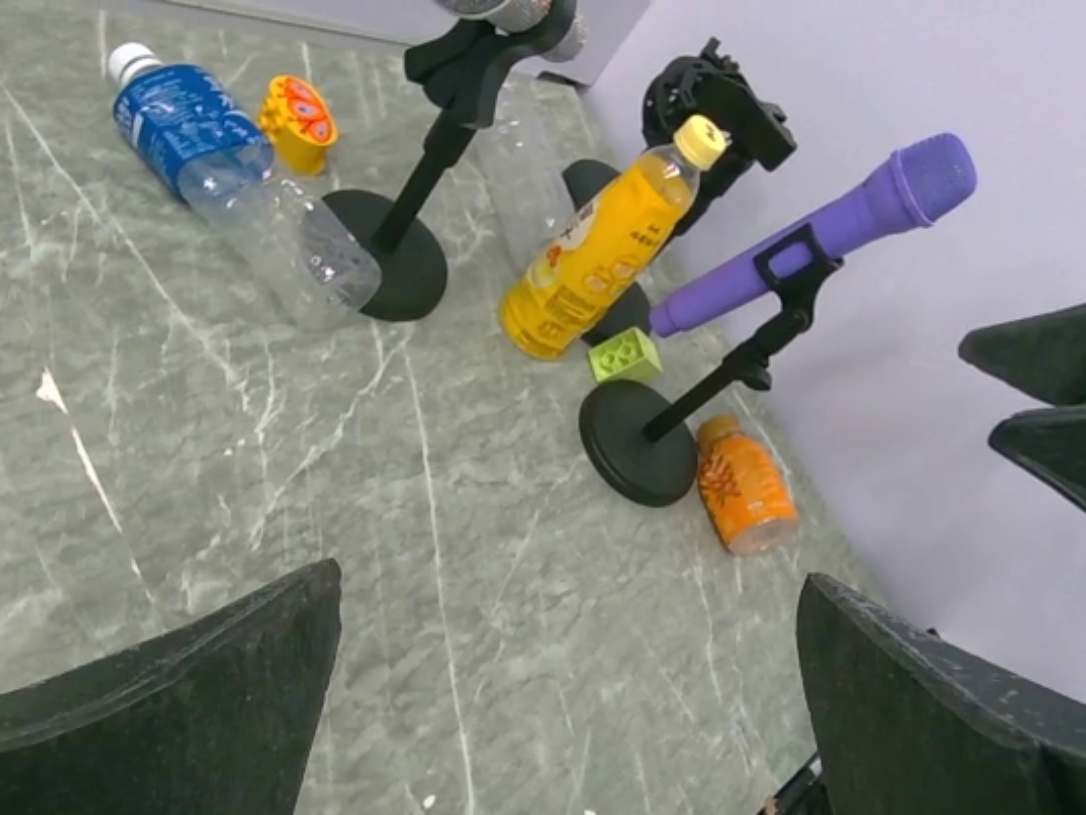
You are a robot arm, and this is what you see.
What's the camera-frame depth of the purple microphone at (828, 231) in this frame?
~0.491 m.

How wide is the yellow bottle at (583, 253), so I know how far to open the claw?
~0.062 m.

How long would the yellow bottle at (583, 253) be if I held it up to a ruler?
~0.218 m.

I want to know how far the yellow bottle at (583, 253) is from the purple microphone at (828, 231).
~0.169 m.

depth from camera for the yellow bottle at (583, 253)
~0.560 m.

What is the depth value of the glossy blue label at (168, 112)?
~0.477 m.

